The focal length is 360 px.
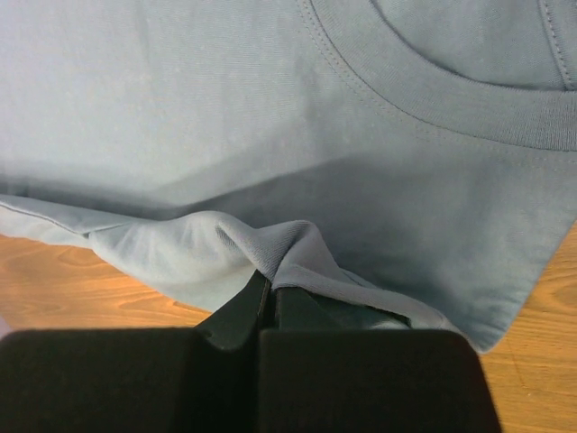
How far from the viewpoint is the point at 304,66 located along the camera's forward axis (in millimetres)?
168

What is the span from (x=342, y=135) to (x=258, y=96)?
50 mm

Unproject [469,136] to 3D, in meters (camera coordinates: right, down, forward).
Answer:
(0.076, -0.035, 0.149)

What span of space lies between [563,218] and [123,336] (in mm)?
172

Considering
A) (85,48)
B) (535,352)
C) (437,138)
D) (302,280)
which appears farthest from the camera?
(85,48)

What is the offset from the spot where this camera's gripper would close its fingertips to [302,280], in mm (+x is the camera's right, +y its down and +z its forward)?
(10, 2, -29)

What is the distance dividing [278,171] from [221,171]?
42 millimetres

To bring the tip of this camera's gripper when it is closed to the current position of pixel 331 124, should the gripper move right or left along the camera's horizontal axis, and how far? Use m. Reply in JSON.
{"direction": "right", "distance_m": 0.026}

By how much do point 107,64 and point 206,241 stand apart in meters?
0.134

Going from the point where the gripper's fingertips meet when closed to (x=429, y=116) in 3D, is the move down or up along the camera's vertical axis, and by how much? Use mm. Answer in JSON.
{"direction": "up", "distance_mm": 64}

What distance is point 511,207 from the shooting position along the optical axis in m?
0.153

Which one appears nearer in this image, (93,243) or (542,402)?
(542,402)

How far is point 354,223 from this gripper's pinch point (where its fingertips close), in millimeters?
64

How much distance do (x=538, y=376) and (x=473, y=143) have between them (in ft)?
0.436

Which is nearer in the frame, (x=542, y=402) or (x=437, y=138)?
(x=437, y=138)

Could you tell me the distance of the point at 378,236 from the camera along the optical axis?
0.628 feet

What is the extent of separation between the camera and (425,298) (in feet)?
0.634

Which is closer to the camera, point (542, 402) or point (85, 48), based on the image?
point (542, 402)

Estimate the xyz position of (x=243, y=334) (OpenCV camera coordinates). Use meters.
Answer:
(-0.010, 0.024, 0.074)

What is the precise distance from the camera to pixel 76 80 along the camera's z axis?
0.810 ft

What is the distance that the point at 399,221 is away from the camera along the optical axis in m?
0.181

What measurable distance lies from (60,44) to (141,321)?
265 mm

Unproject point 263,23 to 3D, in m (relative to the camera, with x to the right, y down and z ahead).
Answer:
(-0.013, -0.093, 0.168)

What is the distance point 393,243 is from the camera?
0.618 feet

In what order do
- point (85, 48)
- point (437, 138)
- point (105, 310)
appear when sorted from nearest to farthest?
point (437, 138), point (85, 48), point (105, 310)

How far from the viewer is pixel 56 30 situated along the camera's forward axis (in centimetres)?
23.3

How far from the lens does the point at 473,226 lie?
6.48 inches
